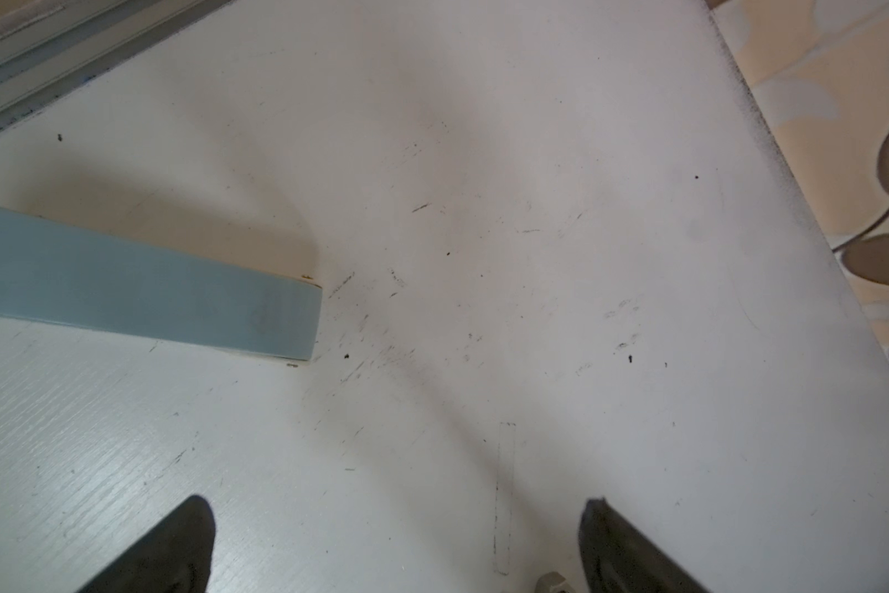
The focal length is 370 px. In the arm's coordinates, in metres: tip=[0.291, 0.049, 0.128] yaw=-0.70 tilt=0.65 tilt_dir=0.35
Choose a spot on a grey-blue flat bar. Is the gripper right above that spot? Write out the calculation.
Grey-blue flat bar: at (97, 289)
Going straight down, the gripper lands at: (317, 428)
Gap right in the picture ~ -0.086 m
Gap up in the picture ~ 0.061 m
Picture right, in the arm's axes = (cos(yaw), sin(yaw)) = (cos(-0.70), sin(-0.70)) = (0.765, -0.644)
Picture up, in the arm's axes = (-sin(yaw), cos(yaw)) = (0.644, 0.765)
Move = gap right * picture right + gap up * picture up = -0.086 * (0.765, -0.644) + 0.061 * (0.644, 0.765) = (-0.027, 0.102) m
Goal = tip + move = (0.291, 0.049) + (-0.027, 0.102) = (0.264, 0.151) m
Length of the move = sqrt((-0.027)**2 + 0.102**2) = 0.106 m
Lined up (within 0.02 m)? 0.106 >= 0.02, so no
